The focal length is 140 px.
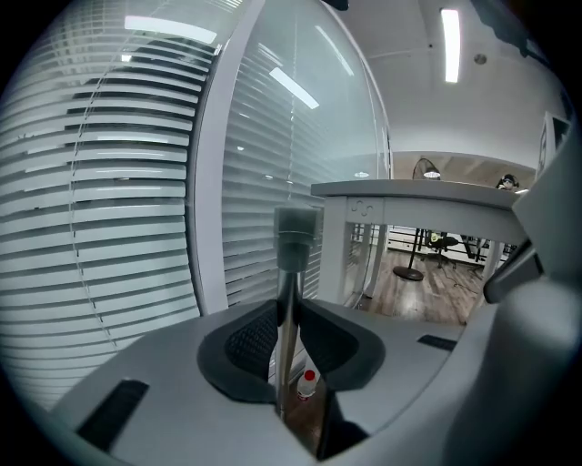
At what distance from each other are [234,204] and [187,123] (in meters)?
0.133

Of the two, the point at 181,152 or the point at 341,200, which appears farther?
the point at 341,200

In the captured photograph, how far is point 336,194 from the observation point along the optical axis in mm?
243

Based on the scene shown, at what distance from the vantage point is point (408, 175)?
8.159 feet

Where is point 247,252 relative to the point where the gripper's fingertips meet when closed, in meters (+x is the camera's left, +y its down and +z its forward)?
(0.083, -0.020, 0.120)

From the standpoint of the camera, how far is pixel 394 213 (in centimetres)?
18.6

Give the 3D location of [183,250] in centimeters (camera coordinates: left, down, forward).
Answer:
(14.0, 2.3, 15.1)

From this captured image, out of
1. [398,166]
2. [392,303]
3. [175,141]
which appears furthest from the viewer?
[398,166]

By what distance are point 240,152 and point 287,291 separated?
210 millimetres

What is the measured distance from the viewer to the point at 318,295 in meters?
0.309

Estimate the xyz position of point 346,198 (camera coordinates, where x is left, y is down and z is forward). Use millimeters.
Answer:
(-101, -63, 236)

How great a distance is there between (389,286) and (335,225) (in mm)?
1288

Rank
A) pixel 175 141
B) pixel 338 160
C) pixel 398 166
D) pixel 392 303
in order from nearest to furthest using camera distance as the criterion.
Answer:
pixel 175 141 → pixel 338 160 → pixel 392 303 → pixel 398 166

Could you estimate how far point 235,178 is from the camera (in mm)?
193

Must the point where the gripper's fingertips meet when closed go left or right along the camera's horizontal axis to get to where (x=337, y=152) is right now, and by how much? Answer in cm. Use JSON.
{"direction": "right", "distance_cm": 14.8}

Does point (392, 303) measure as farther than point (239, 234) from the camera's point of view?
Yes

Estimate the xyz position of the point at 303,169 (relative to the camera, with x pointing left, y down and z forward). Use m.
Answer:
(-0.028, -0.147, 0.299)

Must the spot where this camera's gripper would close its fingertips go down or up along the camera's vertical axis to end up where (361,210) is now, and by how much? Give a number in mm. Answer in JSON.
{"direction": "up", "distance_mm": 93}

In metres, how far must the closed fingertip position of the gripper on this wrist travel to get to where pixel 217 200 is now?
0.144

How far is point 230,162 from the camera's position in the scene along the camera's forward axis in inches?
7.19

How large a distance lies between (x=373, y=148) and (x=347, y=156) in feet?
1.832

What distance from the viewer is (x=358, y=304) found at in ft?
2.972

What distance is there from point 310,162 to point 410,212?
244mm

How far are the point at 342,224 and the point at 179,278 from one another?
28.0cm

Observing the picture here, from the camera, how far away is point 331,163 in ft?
1.273

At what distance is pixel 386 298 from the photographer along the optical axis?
94.5 cm
